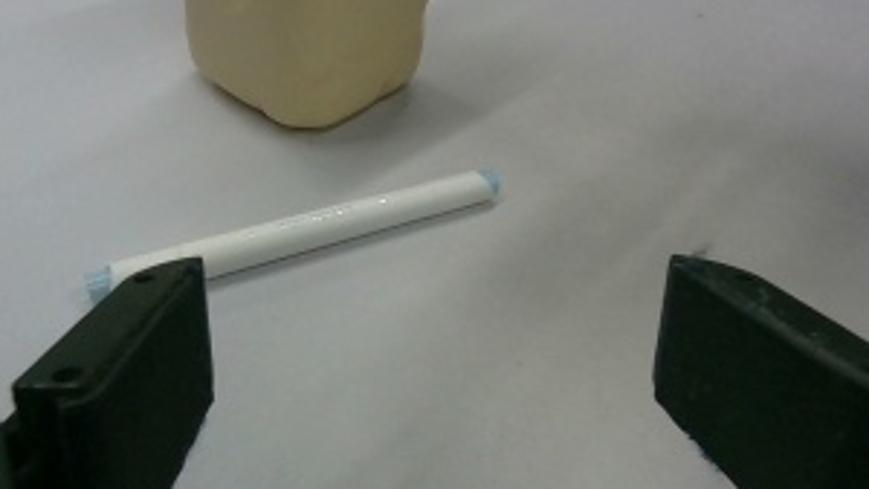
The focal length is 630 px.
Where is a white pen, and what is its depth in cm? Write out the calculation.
Position in the image: (299, 232)
Edge pixels: (89, 289), (498, 183)
Size in the image = √((498 - 89)² + (289 - 183)²) = 423 px
Physical size ≈ 14.6 cm
Depth = focal length × physical size / size in the image = 630 × 14.6 / 423 = 21.7 cm
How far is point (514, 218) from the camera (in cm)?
24.2
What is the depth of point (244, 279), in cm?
20.8
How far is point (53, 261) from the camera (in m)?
0.205
